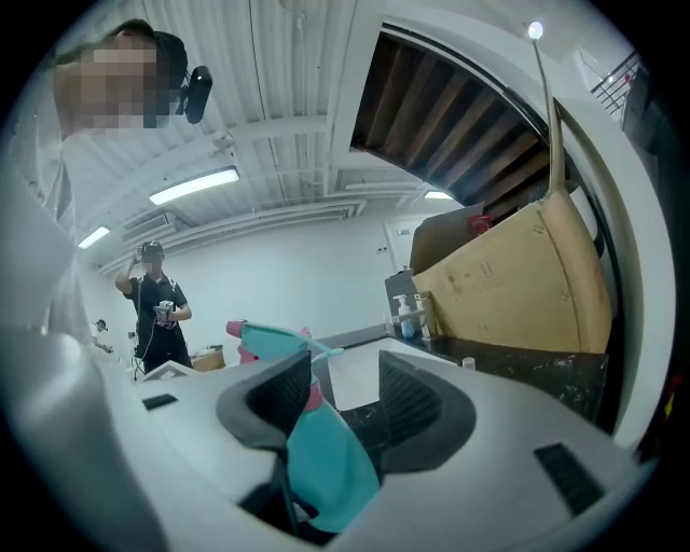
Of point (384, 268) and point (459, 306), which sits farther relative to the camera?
point (384, 268)

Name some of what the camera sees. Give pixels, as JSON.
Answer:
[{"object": "bottle", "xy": [323, 463]}]

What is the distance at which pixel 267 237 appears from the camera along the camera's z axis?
253.9 centimetres

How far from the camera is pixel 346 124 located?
123.1 centimetres

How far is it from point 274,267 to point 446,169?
8.970ft

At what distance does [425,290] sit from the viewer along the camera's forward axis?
55.4 cm

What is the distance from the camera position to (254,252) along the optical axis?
2465 mm

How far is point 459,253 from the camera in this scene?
35.2 centimetres

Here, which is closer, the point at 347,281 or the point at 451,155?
the point at 451,155

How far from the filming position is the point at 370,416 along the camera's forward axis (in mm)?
219

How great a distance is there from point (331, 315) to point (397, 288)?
58.65 inches

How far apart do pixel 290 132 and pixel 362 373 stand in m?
1.922

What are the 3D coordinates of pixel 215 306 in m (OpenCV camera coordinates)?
(-2.120, 0.535, 2.211)

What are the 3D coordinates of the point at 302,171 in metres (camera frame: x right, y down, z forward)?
(-0.532, -1.270, 1.794)

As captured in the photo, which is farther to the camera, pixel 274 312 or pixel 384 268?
pixel 384 268

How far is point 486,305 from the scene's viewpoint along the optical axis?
30.8cm

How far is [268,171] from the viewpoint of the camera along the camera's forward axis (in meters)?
1.774

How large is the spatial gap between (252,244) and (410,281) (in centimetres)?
250.9
